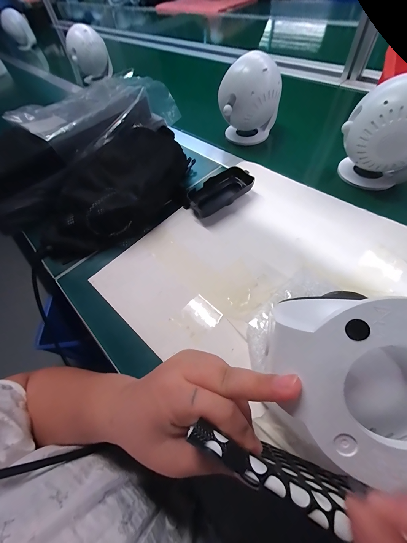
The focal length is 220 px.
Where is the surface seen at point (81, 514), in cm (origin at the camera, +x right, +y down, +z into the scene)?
(-8.5, 16.8, 15.3)

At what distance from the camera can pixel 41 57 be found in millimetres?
854

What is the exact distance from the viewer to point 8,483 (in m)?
0.155

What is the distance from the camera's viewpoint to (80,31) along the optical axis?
59.4cm

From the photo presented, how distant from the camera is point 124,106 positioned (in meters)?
0.398

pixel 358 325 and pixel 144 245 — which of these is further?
pixel 144 245

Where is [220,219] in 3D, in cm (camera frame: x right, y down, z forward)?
(2.8, -8.3, 35.2)

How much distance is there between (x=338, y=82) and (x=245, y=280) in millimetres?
640

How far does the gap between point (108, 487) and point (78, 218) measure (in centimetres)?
30.6

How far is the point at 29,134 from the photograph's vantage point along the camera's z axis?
0.341 meters

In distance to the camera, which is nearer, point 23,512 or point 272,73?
point 23,512

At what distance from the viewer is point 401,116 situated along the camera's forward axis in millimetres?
274

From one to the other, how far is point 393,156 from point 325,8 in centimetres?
226.2

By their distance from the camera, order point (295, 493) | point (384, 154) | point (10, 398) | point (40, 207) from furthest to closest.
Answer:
point (40, 207), point (384, 154), point (10, 398), point (295, 493)

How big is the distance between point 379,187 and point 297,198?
0.144 m

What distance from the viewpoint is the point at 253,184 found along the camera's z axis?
362 millimetres

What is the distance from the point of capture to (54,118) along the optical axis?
0.394 metres

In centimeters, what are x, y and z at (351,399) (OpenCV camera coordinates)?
(8.3, 7.2, 12.5)

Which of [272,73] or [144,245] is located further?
[272,73]

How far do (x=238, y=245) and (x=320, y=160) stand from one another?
572 mm

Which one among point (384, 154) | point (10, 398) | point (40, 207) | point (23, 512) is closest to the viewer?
point (23, 512)

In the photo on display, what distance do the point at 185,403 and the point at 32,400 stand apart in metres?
0.202

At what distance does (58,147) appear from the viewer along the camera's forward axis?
346mm
